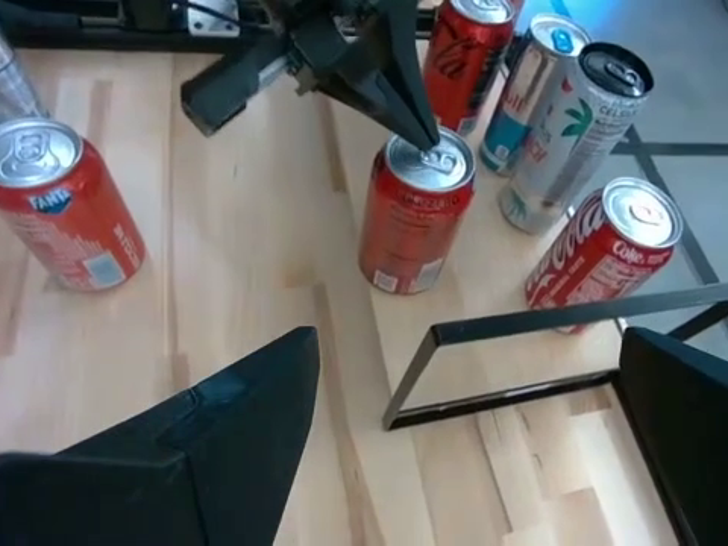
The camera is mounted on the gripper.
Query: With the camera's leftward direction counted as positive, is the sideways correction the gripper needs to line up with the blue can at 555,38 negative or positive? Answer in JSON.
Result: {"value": "negative"}
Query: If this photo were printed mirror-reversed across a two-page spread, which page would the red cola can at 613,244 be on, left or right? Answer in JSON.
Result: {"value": "left"}
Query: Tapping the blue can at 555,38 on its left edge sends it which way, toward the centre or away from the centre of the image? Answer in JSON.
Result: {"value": "away from the centre"}
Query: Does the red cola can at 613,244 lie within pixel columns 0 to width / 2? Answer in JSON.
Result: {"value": "no"}
